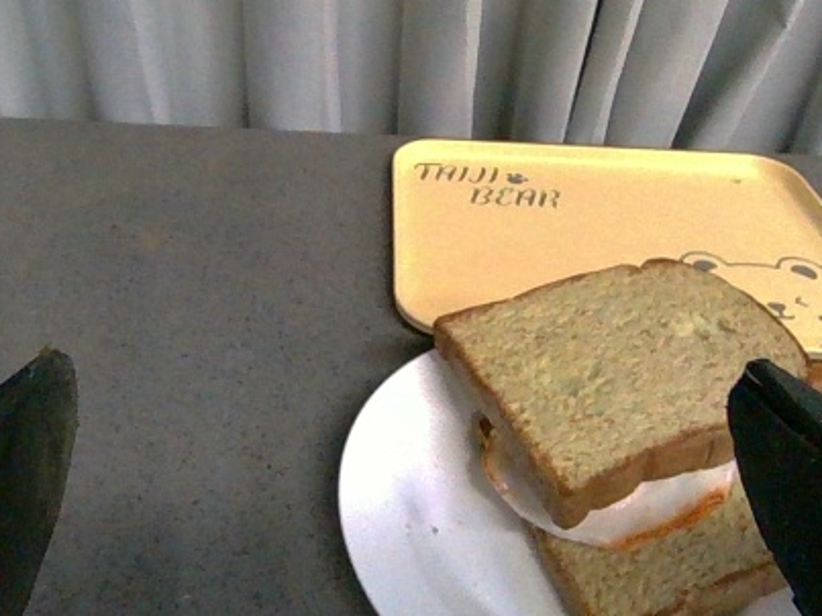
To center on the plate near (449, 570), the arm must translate right.
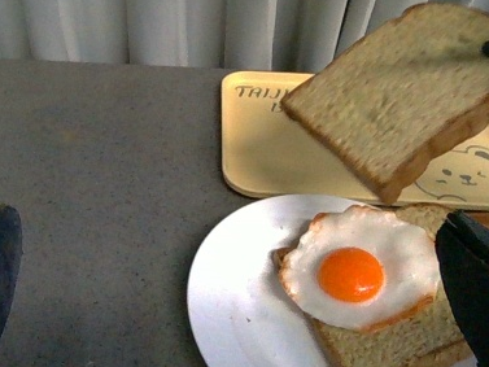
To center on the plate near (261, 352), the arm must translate right.
